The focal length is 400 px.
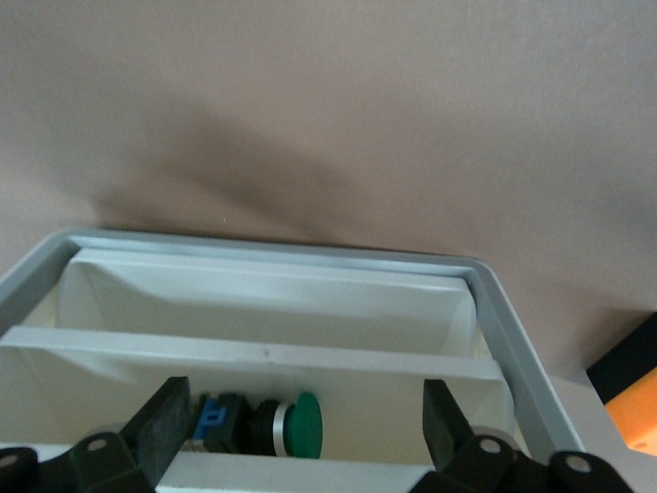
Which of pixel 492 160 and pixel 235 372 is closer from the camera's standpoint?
pixel 235 372

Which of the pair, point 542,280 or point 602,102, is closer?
point 602,102

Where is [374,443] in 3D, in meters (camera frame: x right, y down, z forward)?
(0.024, 0.110, 0.227)

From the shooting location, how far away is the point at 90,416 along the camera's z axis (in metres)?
0.223

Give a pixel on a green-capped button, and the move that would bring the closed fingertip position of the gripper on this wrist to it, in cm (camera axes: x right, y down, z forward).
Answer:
(293, 427), offset (-0.9, 2.6, 3.4)

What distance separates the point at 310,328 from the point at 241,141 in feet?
0.433

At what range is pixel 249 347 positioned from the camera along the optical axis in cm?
19.8

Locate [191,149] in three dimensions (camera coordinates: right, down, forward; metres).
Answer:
(-0.082, -0.059, 0.231)

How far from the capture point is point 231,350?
197 millimetres

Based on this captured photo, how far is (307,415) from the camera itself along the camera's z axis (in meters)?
0.204

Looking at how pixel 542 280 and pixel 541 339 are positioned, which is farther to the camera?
pixel 541 339

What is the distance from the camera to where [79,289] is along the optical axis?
9.66 inches

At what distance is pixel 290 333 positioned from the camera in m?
0.279

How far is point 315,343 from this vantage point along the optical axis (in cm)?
28.4

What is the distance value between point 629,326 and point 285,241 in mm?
259

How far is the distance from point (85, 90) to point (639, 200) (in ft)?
1.059

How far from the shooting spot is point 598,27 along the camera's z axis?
0.608 ft
